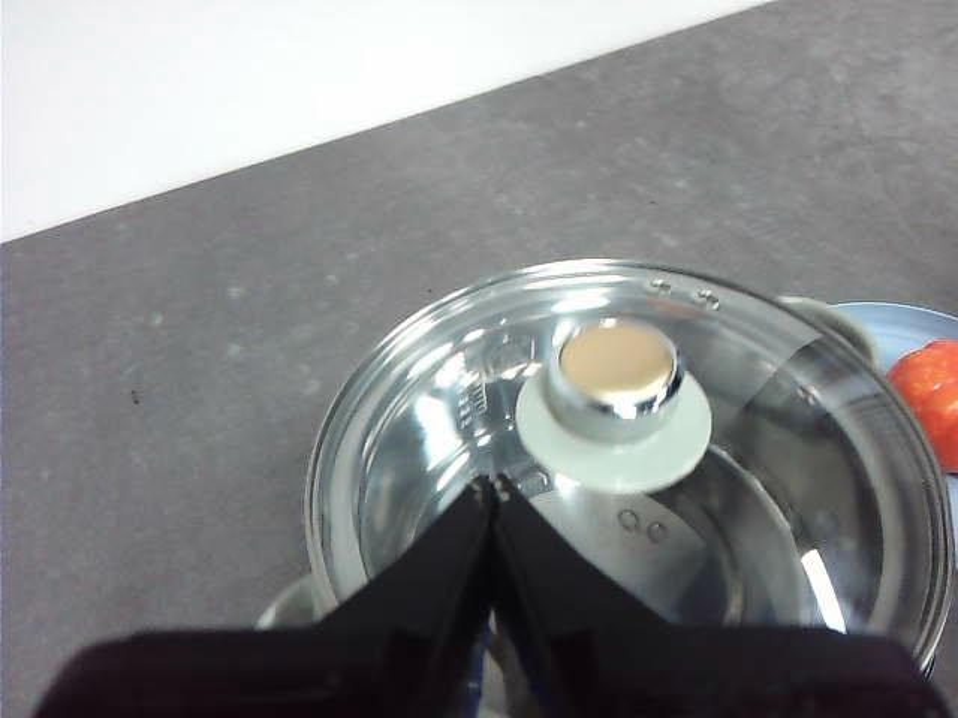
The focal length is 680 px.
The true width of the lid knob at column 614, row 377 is 4.2 cm.
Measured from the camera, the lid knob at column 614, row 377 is 22.7 cm away.
